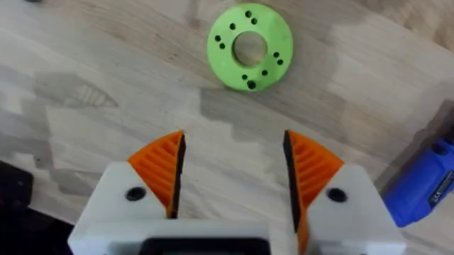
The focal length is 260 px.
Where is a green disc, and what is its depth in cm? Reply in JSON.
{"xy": [252, 18], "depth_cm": 25.4}
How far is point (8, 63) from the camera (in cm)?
31.7
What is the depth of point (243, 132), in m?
0.323
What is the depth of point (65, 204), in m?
0.399
